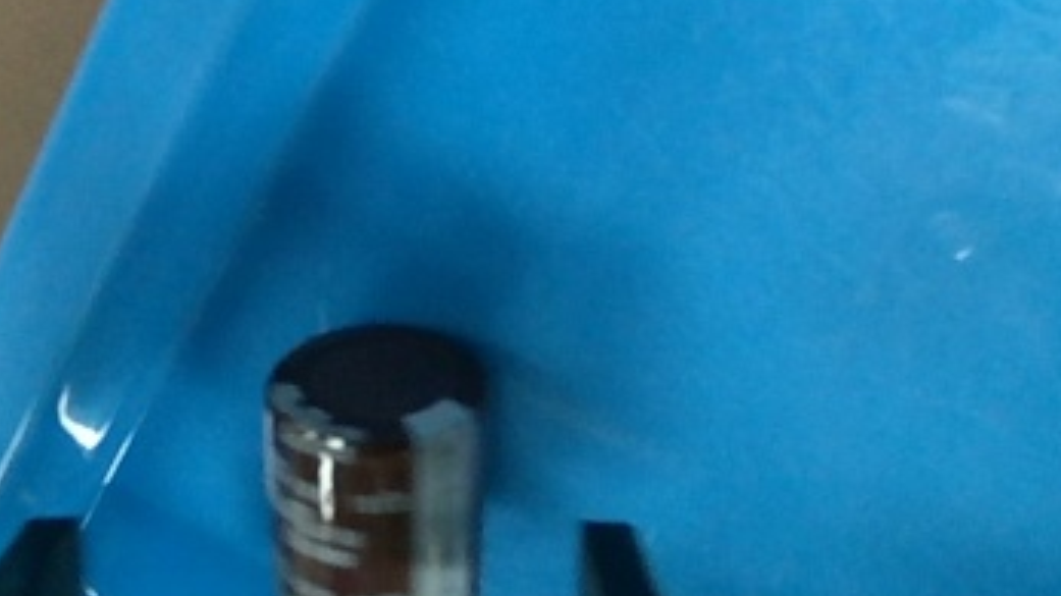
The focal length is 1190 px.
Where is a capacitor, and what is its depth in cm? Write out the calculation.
Position in the image: (374, 521)
Opposite edges: (273, 521), (478, 521)
Size in pixels = 478 − 273 = 205 px
True size ≈ 2.6 cm
Depth = focal length × true size / size in pixels = 1190 × 2.6 / 205 = 15.1 cm
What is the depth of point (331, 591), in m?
0.148
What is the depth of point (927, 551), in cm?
17.1
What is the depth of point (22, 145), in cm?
17.0
